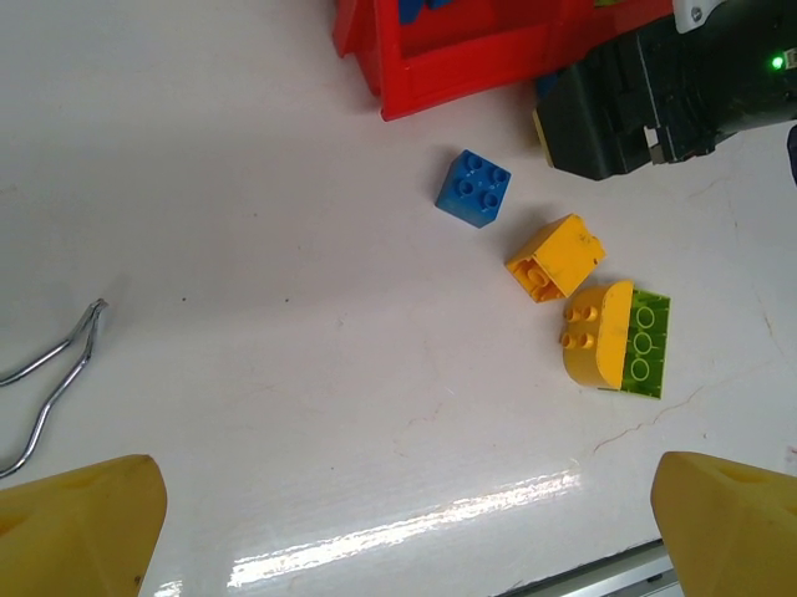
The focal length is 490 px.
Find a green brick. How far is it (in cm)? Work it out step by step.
Position in the image: (645, 347)
Edge pixels: (640, 395), (653, 294)
Apparent size = sqrt((653 - 640)**2 + (395 - 294)**2) = 102 px
True size ~ 6.3 cm
Distance from the camera = focal length * true size / apparent size = 490 * 6.3 / 102 = 30.3 cm
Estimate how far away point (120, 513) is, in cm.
8.1
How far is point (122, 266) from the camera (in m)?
0.237
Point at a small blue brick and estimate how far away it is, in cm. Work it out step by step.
Position in the image: (475, 187)
Edge pixels: (460, 217), (488, 162)
Apparent size = sqrt((488 - 460)**2 + (217 - 162)**2) = 62 px
True size ~ 3.5 cm
Distance from the camera = focal length * true size / apparent size = 490 * 3.5 / 62 = 27.7 cm
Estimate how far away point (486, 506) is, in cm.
27.5
